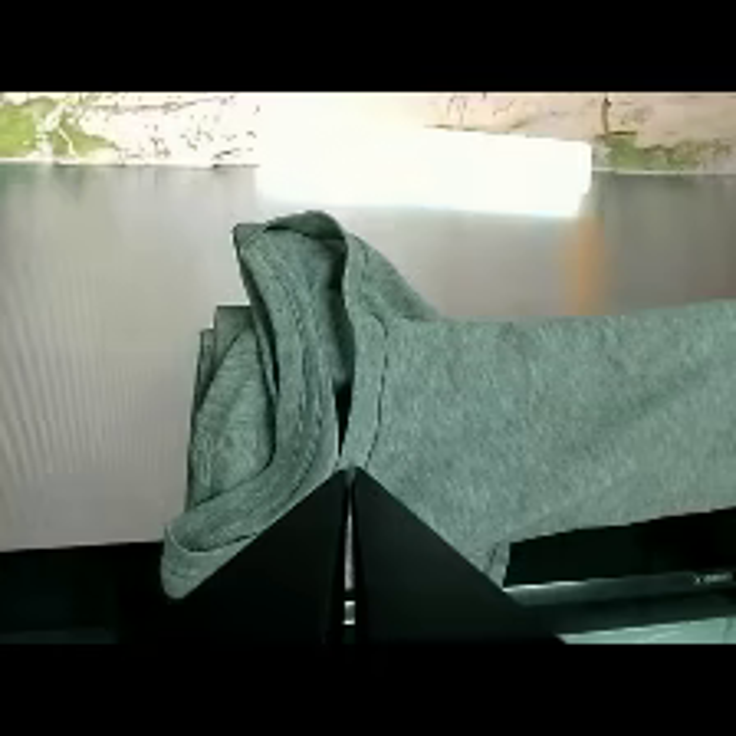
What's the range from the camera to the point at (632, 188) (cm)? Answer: roughly 44.1cm
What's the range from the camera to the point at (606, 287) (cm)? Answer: roughly 43.8cm
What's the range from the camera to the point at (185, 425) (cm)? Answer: roughly 39.1cm
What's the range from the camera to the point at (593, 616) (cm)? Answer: roughly 45.8cm
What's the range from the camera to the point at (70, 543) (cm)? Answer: roughly 38.4cm
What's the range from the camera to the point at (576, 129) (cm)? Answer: roughly 41.8cm
